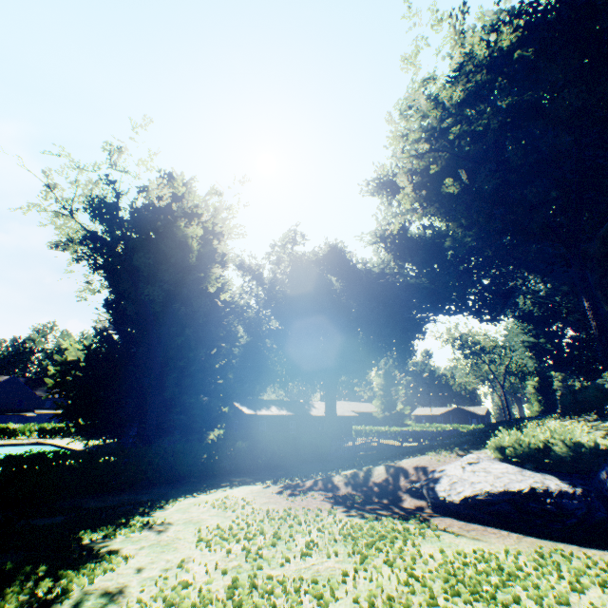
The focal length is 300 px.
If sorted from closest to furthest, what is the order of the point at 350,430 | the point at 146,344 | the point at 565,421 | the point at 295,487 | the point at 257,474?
the point at 295,487
the point at 565,421
the point at 257,474
the point at 146,344
the point at 350,430

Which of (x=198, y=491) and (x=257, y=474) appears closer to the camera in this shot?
(x=198, y=491)

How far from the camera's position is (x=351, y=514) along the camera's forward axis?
8133 mm

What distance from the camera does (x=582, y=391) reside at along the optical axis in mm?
15172

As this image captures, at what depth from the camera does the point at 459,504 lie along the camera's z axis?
8039mm

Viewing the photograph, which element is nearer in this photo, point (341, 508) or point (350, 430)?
point (341, 508)

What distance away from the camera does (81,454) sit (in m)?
13.2

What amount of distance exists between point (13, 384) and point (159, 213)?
236 feet

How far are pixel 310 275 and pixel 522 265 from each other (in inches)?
837

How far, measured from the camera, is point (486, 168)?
57.5 feet

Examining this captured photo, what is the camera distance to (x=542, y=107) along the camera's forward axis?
17.3 meters

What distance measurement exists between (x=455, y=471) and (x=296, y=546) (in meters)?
5.77

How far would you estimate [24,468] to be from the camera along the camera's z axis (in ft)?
40.2

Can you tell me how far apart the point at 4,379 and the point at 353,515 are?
93132 millimetres

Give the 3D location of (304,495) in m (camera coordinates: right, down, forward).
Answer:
(0.02, 6.30, 10.00)

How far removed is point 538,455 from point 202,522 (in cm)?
924

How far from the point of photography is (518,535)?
6.82 meters

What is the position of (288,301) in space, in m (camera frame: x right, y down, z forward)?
(-1.99, -0.30, 38.50)

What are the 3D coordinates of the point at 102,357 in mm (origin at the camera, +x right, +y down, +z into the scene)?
(-12991, 3454, 19562)

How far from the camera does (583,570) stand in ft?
16.9

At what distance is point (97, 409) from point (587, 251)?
35296mm

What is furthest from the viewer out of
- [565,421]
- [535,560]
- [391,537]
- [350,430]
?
[350,430]

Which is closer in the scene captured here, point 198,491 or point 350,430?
point 198,491
